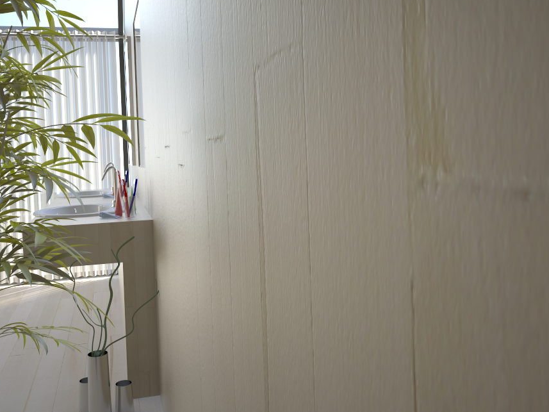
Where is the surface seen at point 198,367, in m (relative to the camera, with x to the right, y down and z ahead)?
(-0.17, 0.36, 1.30)

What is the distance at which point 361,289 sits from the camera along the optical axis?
1.40ft

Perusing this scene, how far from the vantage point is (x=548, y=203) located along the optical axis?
0.24 meters

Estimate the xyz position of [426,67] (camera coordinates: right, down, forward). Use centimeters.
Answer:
(9, -8, 32)

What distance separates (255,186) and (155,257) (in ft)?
5.77

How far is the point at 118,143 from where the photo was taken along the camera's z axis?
4.76 m

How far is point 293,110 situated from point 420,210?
0.24 metres

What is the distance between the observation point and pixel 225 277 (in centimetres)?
93

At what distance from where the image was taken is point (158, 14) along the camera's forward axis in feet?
5.86

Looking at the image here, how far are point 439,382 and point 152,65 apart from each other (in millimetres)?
1977

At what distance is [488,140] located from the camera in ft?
0.89

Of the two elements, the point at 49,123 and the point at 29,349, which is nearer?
the point at 29,349

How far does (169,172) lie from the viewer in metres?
1.70

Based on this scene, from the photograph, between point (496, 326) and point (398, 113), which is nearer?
point (496, 326)

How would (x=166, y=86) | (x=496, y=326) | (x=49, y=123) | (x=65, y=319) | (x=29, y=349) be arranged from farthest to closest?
(x=49, y=123) > (x=65, y=319) > (x=29, y=349) > (x=166, y=86) > (x=496, y=326)

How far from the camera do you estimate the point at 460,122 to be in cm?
29

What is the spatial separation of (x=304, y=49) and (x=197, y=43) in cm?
62

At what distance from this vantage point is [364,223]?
0.41 metres

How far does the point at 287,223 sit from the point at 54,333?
3230mm

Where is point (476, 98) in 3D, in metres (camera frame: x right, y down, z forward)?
(0.10, -0.05, 0.28)

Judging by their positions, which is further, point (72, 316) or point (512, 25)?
point (72, 316)

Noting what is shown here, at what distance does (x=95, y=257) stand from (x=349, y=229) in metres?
2.15

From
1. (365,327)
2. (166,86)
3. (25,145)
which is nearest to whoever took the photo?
(365,327)
